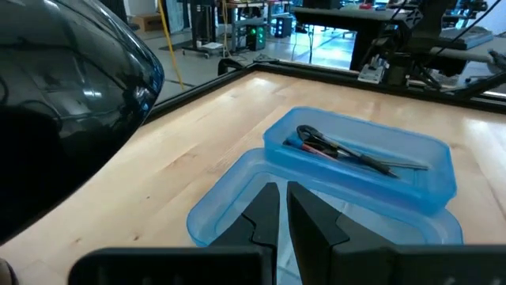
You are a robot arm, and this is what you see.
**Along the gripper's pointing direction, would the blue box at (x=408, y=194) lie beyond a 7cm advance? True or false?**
true

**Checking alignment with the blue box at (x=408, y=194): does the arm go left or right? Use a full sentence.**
Measured against the claw, the blue box at (x=408, y=194) lies right.

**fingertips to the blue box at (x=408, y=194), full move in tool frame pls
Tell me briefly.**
Go 14.1cm to the right, 7.6cm down and 12.4cm forward.

